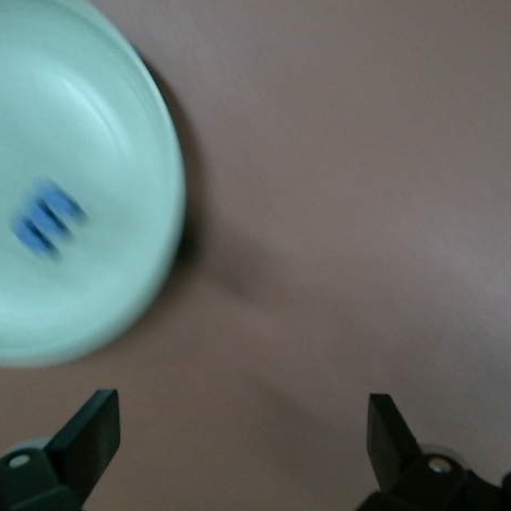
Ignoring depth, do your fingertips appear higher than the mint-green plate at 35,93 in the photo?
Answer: No.
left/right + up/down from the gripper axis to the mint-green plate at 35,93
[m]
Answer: The gripper should go 0.120 metres to the left and 0.144 metres up.
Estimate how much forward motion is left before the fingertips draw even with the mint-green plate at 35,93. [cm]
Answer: 8.1 centimetres along the approach axis.
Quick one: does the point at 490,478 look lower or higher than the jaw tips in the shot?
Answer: In the shot, the point at 490,478 appears lower than the jaw tips.
